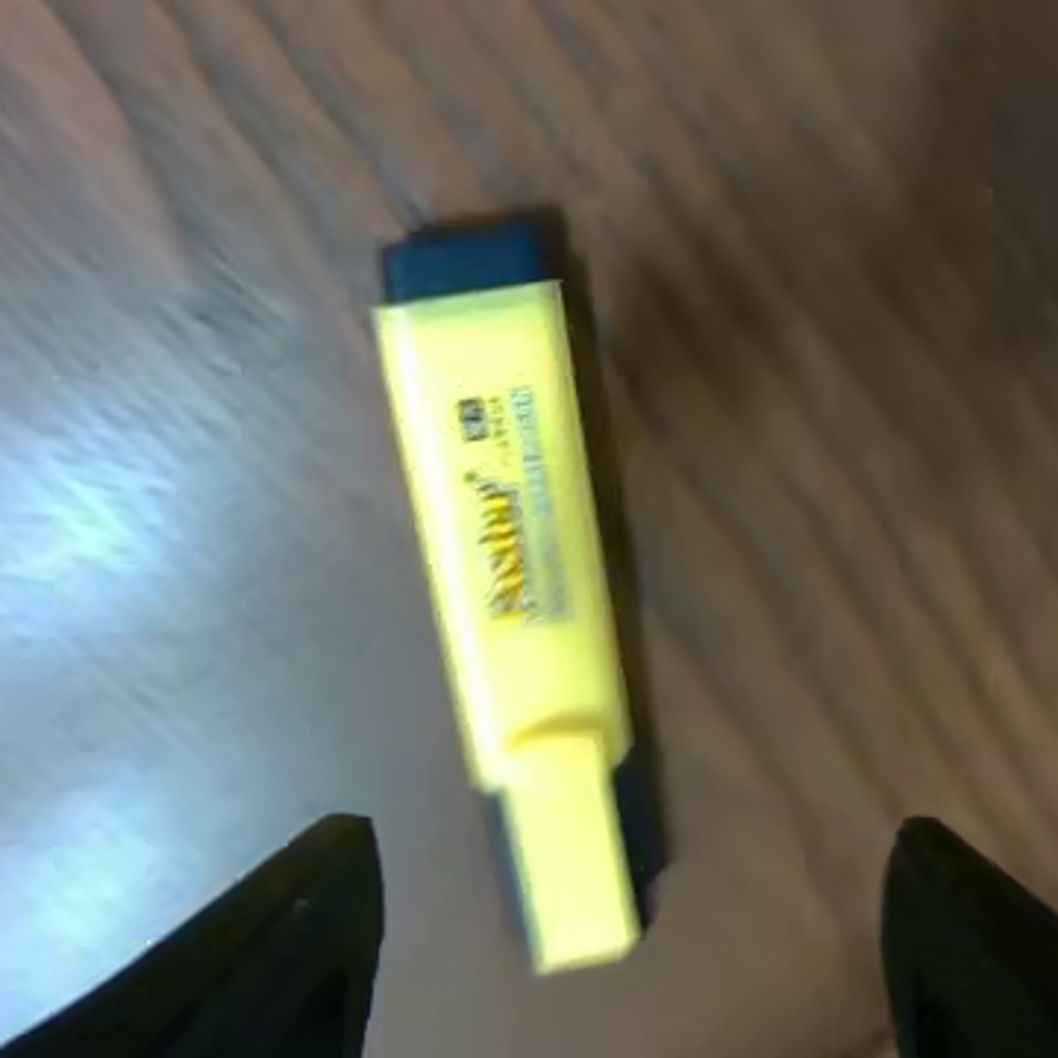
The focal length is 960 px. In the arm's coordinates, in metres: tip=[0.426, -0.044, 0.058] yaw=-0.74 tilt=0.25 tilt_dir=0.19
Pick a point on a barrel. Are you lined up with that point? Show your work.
Barrel: pixel (509, 559)
Where the gripper would land: (567, 669)
Gap right in the picture: about -0.008 m
Gap up in the picture: about 0.018 m
Picture right, in the arm's axes = (cos(yaw), sin(yaw)) = (cos(-0.74), sin(-0.74)) = (0.738, -0.674)
Picture up, in the arm's axes = (-sin(yaw), cos(yaw)) = (0.674, 0.738)
Move = gap right * picture right + gap up * picture up = -0.008 * (0.738, -0.674) + 0.018 * (0.674, 0.738) = (0.006, 0.019) m
New position = tip + move = (0.426, -0.044) + (0.006, 0.019) = (0.432, -0.025) m
Length of the move = sqrt(0.006^2 + 0.019^2) = 0.01992 m
Lined up (within 0.02 m)? 0.01992 < 0.02, so yes
